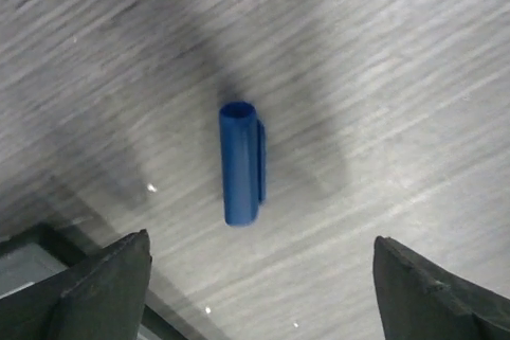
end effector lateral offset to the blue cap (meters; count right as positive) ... -0.005
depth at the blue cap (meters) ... 0.137
